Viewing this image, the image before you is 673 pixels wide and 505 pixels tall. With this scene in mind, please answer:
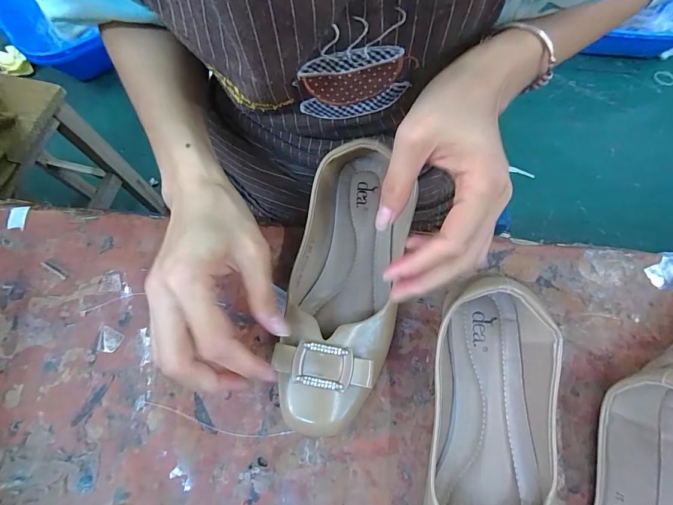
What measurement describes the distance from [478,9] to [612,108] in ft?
4.770

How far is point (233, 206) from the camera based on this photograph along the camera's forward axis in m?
0.229

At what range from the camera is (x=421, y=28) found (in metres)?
0.212

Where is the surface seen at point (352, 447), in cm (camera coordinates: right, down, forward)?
(1.2, 14.5, 26.3)

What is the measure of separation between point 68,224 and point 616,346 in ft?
1.613

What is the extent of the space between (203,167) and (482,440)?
275 millimetres

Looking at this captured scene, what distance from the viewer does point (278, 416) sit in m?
0.272

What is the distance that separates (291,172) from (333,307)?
0.146 metres

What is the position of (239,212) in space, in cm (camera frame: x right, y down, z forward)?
(-6.3, -2.6, 23.0)

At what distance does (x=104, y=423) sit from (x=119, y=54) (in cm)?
29.6

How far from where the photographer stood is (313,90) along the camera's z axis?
10.02 inches

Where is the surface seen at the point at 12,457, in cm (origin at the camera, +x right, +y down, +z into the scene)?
(-24.3, 15.4, 26.6)

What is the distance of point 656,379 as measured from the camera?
0.227m

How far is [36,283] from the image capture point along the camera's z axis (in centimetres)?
31.6

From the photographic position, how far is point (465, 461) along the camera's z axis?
248mm

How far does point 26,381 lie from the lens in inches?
11.24

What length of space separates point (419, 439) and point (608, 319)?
186mm

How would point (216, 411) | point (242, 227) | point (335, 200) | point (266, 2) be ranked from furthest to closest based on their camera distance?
point (335, 200), point (216, 411), point (242, 227), point (266, 2)

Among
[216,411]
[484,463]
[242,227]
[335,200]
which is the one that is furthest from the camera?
[335,200]

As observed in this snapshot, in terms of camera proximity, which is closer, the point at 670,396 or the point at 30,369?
the point at 670,396

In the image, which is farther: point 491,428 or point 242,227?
point 491,428

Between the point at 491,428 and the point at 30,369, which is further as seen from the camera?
the point at 30,369

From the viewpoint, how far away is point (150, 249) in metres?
0.318
